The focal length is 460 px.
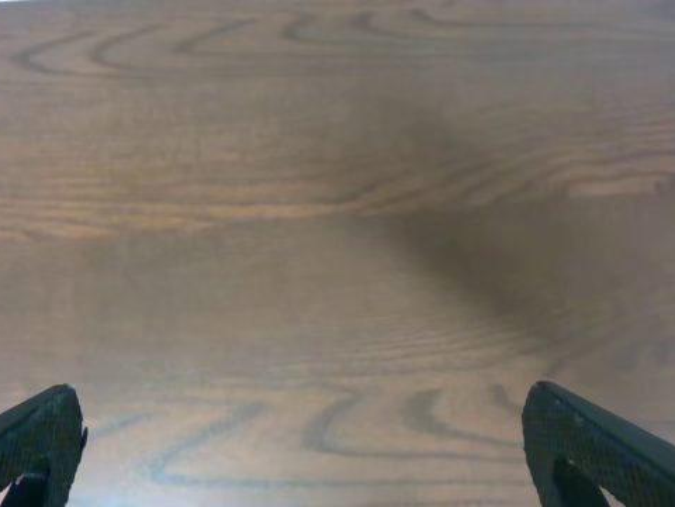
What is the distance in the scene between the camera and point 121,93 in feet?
1.67

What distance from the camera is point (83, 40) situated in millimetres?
534

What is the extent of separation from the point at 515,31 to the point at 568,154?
182 mm

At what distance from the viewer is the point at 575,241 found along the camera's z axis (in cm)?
49.0

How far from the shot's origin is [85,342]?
0.41 m

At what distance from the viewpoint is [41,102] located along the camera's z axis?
0.50m

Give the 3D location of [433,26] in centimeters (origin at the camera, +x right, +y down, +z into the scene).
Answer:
(12.0, -28.6, 58.3)

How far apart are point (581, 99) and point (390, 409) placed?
425mm

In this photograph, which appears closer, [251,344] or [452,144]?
[251,344]

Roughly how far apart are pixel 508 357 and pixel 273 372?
219mm

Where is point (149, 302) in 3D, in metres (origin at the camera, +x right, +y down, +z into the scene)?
(-0.182, 0.047, 0.426)

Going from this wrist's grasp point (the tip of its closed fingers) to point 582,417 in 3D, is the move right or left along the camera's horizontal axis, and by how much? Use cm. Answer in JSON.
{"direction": "right", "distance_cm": 5.0}

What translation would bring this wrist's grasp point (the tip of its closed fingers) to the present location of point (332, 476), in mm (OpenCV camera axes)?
(4, 155, 294)

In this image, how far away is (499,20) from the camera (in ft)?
1.95

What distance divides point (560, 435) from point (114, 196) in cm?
47.7

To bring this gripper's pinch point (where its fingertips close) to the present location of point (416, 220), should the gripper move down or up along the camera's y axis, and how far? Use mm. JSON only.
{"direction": "up", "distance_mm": 69}

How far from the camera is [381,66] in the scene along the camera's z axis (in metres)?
0.55

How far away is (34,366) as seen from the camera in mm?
394

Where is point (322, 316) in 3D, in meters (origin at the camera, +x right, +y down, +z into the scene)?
(-0.015, 0.060, 0.437)

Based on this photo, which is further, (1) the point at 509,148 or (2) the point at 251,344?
(1) the point at 509,148

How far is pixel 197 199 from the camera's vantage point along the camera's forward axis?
46.9cm

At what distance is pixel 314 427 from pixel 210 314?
0.14 meters

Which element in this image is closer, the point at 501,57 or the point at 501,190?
the point at 501,190

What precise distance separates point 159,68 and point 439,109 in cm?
33.4

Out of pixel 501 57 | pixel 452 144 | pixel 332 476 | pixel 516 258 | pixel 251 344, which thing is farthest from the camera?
pixel 501 57

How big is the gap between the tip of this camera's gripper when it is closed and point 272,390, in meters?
0.33

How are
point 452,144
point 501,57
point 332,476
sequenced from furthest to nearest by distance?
point 501,57
point 452,144
point 332,476
